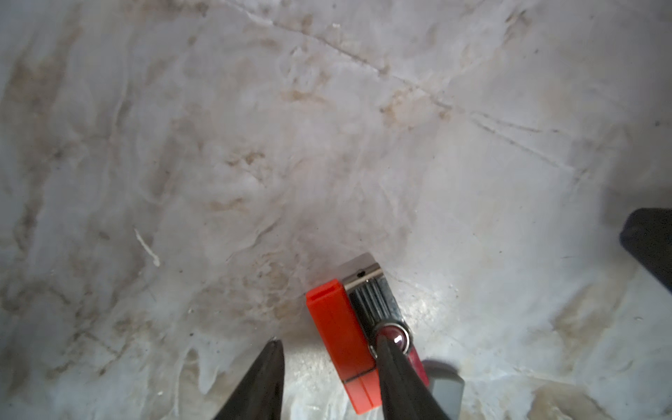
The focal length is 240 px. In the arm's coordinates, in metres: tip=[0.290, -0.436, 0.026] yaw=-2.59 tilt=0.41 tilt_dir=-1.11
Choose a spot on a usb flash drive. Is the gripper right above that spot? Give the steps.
Usb flash drive: at (336, 334)
Where the gripper would land: (333, 346)
Offset right in the picture ≈ 0.002 m
Offset up in the picture ≈ 0.005 m
Picture right, in the arm's axes = (cos(yaw), sin(yaw)) = (cos(-2.59), sin(-2.59)) = (-0.852, -0.524)
Picture up, in the arm's axes = (-sin(yaw), cos(yaw)) = (0.524, -0.852)
Move = offset right * picture right + offset up * picture up = 0.002 * (-0.852, -0.524) + 0.005 * (0.524, -0.852) = (0.001, -0.005) m
Goal = tip + move = (0.290, -0.436) + (0.001, -0.005) = (0.291, -0.441) m
Length of the move = sqrt(0.001^2 + (-0.005)^2) = 0.005 m
Lined up (within 0.02 m)? 0.005 < 0.02, so yes
